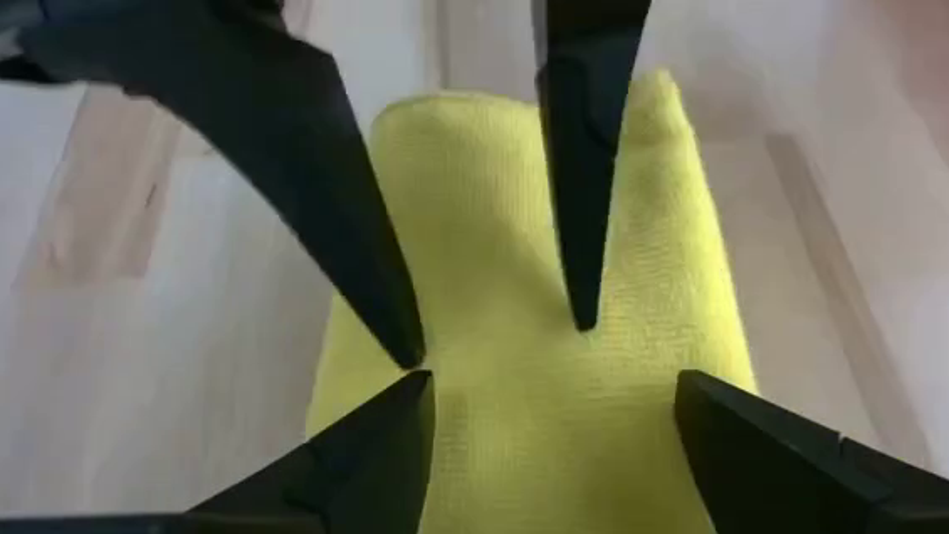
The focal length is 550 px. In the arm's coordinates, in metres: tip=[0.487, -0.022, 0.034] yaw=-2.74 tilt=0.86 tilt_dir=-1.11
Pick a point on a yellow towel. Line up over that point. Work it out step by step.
Yellow towel: pixel (566, 521)
Going straight down, the gripper lands at: (569, 410)
Gap right in the image ≈ -0.001 m
Gap up in the image ≈ -0.022 m
Image right, in the arm's axes = (cos(yaw), sin(yaw)) = (cos(-2.74), sin(-2.74)) = (-0.920, -0.391)
Image up, in the arm's axes = (-sin(yaw), cos(yaw)) = (0.391, -0.920)
Move = gap right · image right + gap up · image up = -0.001 · (-0.920, -0.391) + (-0.022) · (0.391, -0.920) = (-0.008, 0.021) m
Target = tip + move = (0.487, -0.022) + (-0.008, 0.021) = (0.479, -0.001) m
Distance to move = √((-0.008)² + 0.021²) = 0.022 m
Lined up before moving (within 0.02 m)? 0.022 ≥ 0.02, so no
